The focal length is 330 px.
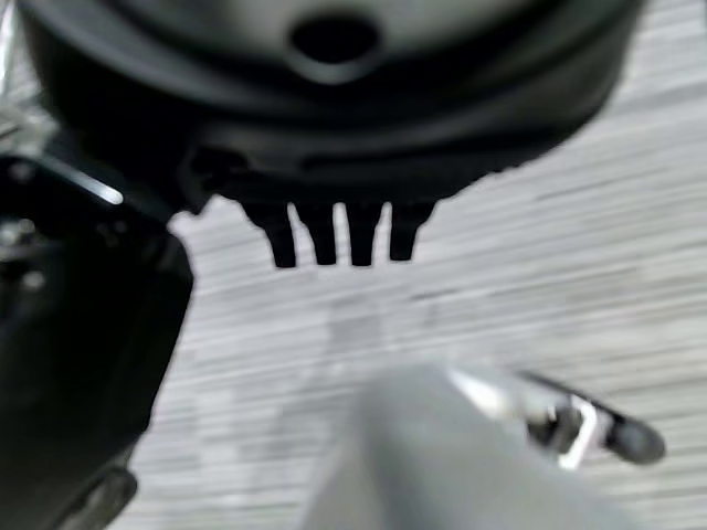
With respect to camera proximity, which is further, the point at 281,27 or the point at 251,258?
the point at 251,258

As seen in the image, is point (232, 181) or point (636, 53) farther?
point (636, 53)

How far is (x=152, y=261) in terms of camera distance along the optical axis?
67 mm

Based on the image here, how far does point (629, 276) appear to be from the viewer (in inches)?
20.94

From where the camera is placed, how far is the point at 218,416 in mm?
708

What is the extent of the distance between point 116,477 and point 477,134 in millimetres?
106

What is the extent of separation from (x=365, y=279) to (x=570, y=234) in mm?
362

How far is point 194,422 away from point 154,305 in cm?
78.6

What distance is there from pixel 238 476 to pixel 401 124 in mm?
780

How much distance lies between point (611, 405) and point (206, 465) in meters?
0.752

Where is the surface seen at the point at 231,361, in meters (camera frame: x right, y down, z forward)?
(-0.262, 0.183, 0.722)

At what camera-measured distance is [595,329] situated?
529 mm

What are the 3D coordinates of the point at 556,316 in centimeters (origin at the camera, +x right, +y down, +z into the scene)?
(33.2, 6.4, 54.4)

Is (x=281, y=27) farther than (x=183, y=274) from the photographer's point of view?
No

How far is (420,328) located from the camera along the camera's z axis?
597 mm

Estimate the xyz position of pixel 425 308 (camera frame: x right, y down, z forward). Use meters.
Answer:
(0.133, 0.057, 0.601)

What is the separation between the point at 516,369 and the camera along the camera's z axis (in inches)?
21.33

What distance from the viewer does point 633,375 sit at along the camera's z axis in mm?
508

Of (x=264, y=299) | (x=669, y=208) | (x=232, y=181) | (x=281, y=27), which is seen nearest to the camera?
(x=281, y=27)

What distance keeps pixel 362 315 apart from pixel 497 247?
0.271 m

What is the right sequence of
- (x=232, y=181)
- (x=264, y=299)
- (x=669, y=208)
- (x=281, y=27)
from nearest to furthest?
1. (x=281, y=27)
2. (x=232, y=181)
3. (x=669, y=208)
4. (x=264, y=299)

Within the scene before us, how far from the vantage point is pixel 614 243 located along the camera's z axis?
0.545m

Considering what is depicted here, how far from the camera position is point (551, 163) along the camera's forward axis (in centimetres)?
58.8
